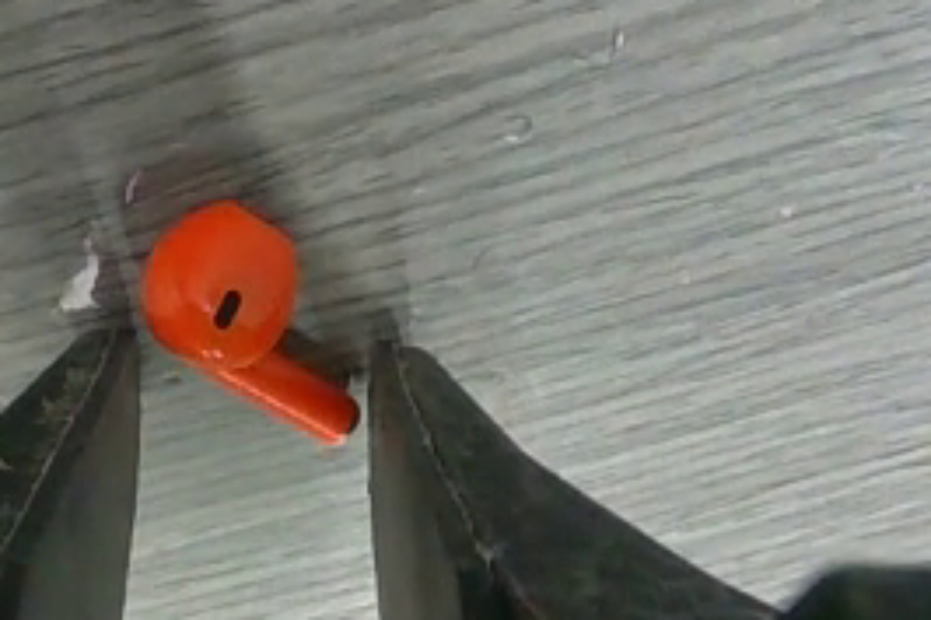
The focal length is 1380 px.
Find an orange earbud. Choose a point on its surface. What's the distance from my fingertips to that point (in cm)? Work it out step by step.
Where the fingertips would meet: pixel (246, 362), depth ≈ 14.9 cm
Orange earbud: pixel (222, 267), depth ≈ 13.9 cm
Forward = object depth − fingertip depth = 13.9 − 14.9 = -1.0 cm
Right of the fingertips ≈ -0.2 cm
Down from the fingertips ≈ -1.1 cm
Straight-line distance = √(forward² + right² + down²) = √((-1.0)² + (-0.2)² + (-1.1)²) = 1.5 cm
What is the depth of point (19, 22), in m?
0.131
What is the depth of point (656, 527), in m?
0.168
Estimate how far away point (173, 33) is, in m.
0.132
